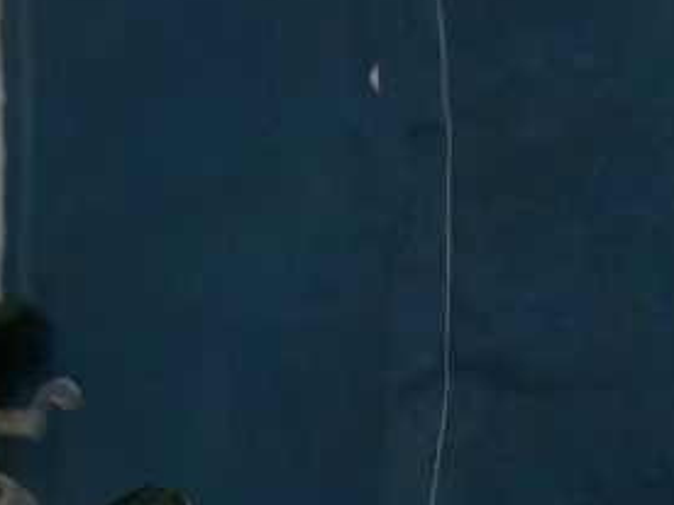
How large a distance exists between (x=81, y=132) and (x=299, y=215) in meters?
0.131

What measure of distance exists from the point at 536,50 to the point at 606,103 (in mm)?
33

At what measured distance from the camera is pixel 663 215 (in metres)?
0.270

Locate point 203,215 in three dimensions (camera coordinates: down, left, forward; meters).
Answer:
(-0.013, 0.049, 0.379)

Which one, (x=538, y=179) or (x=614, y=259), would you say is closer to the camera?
(x=614, y=259)

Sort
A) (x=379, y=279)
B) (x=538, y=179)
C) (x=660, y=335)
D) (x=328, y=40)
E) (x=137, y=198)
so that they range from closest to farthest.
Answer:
1. (x=660, y=335)
2. (x=538, y=179)
3. (x=379, y=279)
4. (x=328, y=40)
5. (x=137, y=198)

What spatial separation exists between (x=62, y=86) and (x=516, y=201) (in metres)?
0.236

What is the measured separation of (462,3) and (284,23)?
0.076m

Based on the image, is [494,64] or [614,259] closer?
[614,259]

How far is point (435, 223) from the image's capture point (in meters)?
0.315

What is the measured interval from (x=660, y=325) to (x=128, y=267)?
0.219 metres

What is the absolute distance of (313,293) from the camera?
338 mm

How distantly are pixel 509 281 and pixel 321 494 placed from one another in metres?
0.094

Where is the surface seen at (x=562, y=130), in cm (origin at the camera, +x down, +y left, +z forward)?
(-3.8, -7.0, 29.7)

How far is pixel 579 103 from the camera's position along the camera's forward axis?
0.972 feet

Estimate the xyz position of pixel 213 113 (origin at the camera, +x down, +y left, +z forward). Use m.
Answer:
(-0.052, 0.046, 0.389)

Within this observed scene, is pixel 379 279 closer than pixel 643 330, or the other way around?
pixel 643 330

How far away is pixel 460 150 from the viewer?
317 millimetres

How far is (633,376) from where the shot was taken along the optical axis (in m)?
0.262

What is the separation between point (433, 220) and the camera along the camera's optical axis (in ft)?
1.036

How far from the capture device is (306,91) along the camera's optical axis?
0.363 meters

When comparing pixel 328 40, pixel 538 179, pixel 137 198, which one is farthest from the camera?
pixel 137 198

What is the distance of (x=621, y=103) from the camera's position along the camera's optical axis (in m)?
0.288
